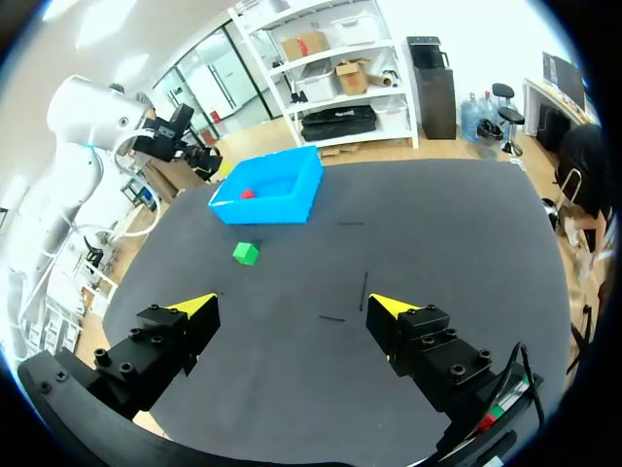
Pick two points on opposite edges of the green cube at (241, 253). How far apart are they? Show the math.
Physical size ~ 4.9 cm
Edges: (232, 253), (259, 253)
Size in pixels = 259 - 232 = 27 px
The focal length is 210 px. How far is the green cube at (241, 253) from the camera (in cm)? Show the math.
Depth = focal length * physical size / size in pixels = 210 * 4.9 / 27 = 38.1 cm
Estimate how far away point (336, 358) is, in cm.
21.3
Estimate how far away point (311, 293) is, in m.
0.290
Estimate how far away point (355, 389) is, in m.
0.177
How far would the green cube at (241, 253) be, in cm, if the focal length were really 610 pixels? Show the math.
Depth = focal length * physical size / size in pixels = 610 * 4.9 / 27 = 110.7 cm
